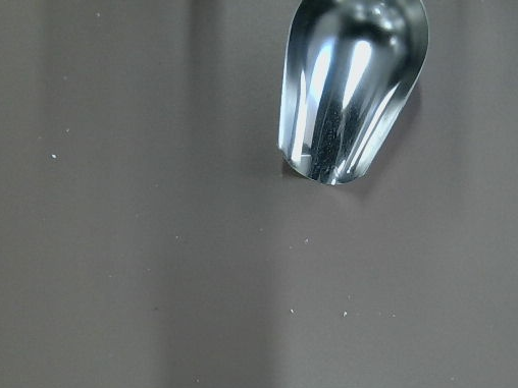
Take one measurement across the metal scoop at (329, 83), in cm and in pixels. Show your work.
Actual span ≈ 9.0 cm
Endpoints: (284, 79), (410, 91)
Span in pixels = sqrt((410 - 284)^2 + (91 - 79)^2) = 127 px
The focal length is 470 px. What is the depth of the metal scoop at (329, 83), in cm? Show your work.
Depth = focal length * actual span / span in pixels = 470 * 9.0 / 127 = 33.3 cm
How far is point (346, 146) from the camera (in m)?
0.344
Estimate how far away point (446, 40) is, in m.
0.362
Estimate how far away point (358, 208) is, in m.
0.362
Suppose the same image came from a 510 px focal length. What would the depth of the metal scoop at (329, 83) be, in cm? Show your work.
Depth = focal length * actual span / span in pixels = 510 * 9.0 / 127 = 36.1 cm
